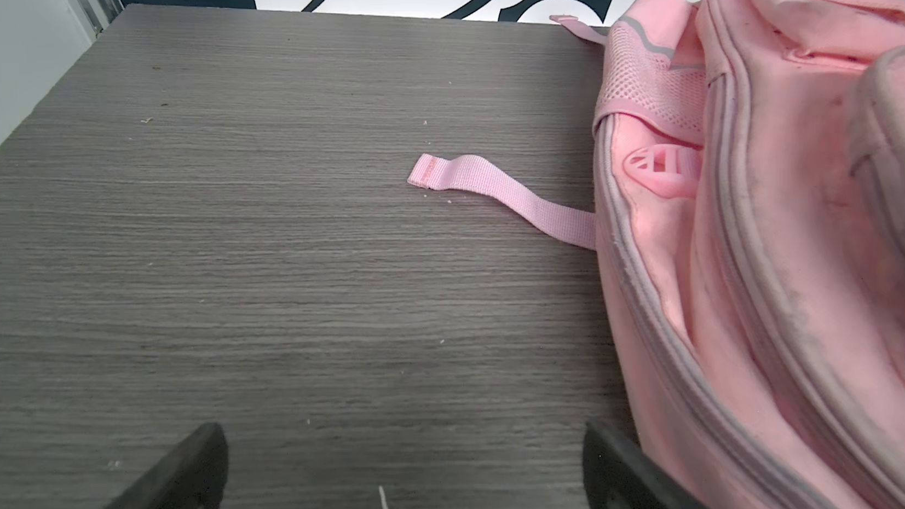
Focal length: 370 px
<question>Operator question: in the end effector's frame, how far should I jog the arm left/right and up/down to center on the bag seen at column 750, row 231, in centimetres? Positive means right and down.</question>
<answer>13.0, -2.9</answer>
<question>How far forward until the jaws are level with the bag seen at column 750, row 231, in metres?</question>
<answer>0.059</answer>
